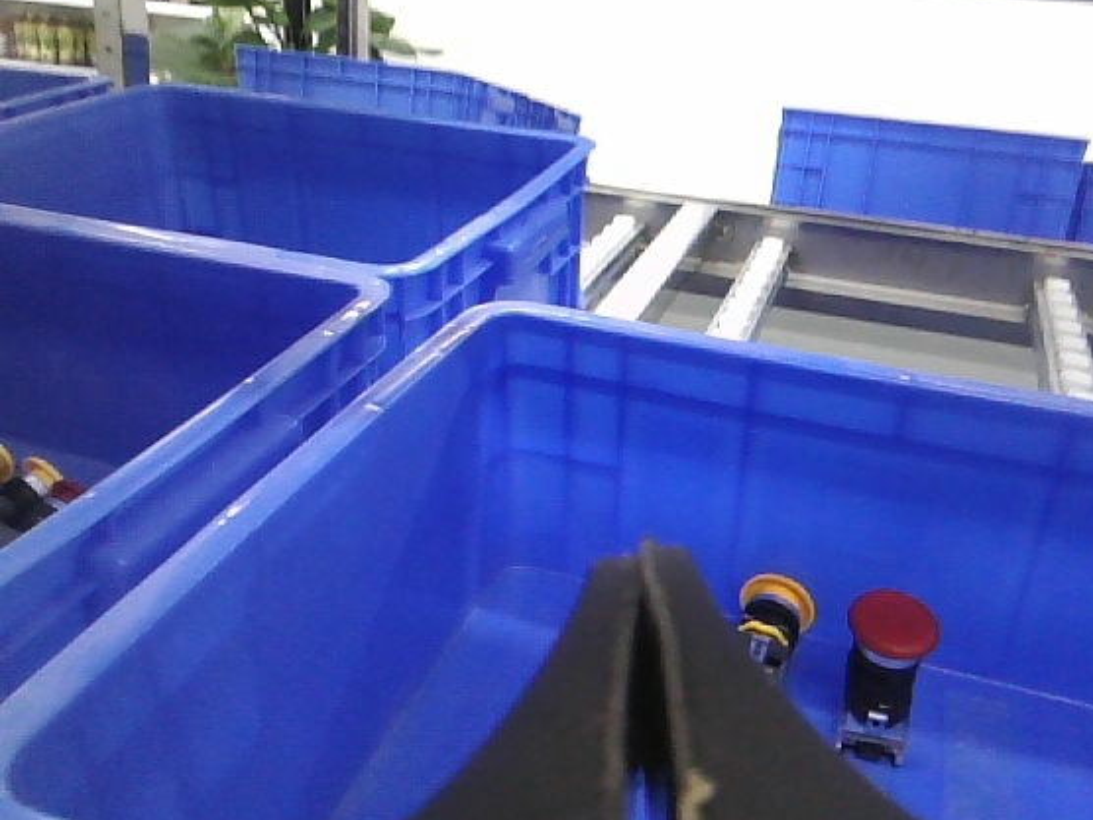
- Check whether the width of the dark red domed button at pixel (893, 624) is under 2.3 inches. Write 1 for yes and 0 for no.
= 1
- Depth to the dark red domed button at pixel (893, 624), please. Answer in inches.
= 15.7
